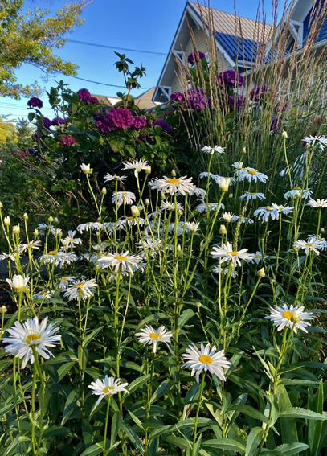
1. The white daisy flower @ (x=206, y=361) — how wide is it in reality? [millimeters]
81
